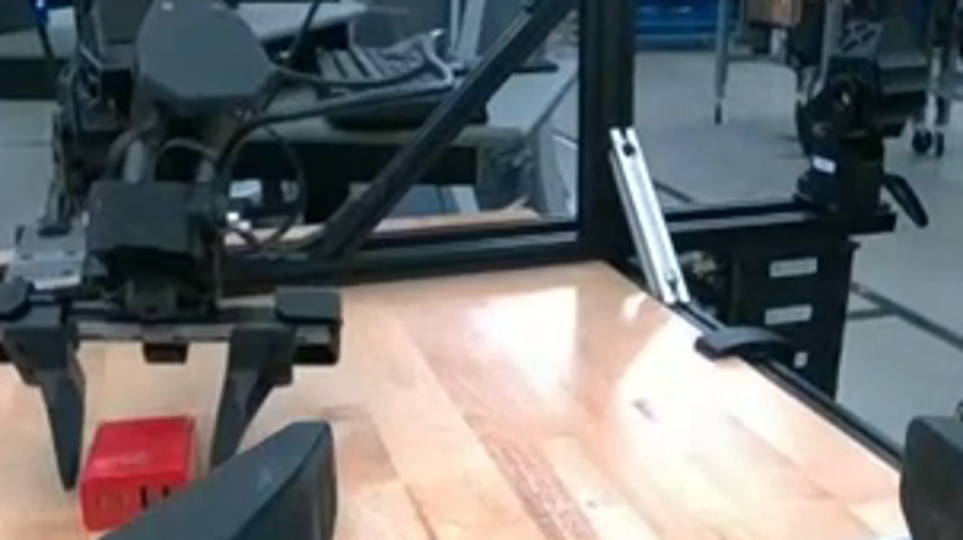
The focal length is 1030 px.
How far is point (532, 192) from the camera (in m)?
1.13
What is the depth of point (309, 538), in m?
0.10
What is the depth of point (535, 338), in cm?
68.3
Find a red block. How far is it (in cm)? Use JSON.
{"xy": [141, 455], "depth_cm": 46.3}
